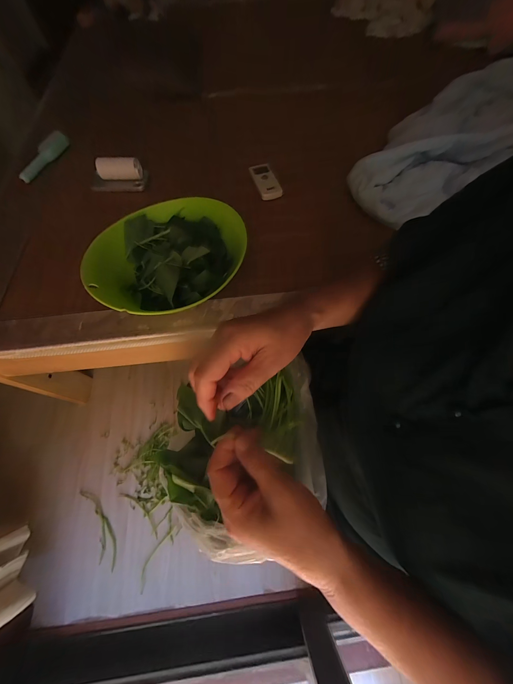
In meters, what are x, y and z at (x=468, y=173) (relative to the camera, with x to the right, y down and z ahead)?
(0.464, -0.370, 0.538)

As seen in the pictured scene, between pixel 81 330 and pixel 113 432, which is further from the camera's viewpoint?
pixel 113 432

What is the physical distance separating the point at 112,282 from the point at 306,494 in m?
0.446

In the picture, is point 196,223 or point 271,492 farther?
point 196,223

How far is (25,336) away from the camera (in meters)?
0.471

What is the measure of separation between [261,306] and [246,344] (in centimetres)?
29.3

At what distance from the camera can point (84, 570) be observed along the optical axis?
28.60 inches

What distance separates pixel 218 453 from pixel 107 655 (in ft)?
2.991

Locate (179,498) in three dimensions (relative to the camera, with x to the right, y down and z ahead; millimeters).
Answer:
(-99, 201, 314)

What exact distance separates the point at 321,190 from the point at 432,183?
0.245 m

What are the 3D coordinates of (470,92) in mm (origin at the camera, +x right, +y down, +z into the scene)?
(595, -693, 682)

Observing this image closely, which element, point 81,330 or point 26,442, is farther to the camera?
point 26,442

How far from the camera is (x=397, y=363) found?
0.858 ft

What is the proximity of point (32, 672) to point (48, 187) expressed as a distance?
4.127 ft

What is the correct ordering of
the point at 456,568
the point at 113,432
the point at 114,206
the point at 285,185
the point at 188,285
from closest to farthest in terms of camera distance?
the point at 456,568, the point at 188,285, the point at 285,185, the point at 114,206, the point at 113,432

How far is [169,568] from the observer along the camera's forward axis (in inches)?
26.64

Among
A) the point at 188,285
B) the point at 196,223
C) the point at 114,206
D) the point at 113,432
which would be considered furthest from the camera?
the point at 113,432

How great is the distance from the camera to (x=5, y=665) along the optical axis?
1.877ft

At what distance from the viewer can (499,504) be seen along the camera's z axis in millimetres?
176

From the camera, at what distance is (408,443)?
0.236 m

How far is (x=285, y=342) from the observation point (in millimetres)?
223

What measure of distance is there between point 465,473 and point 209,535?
0.280 meters

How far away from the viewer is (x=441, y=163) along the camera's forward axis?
0.565 m
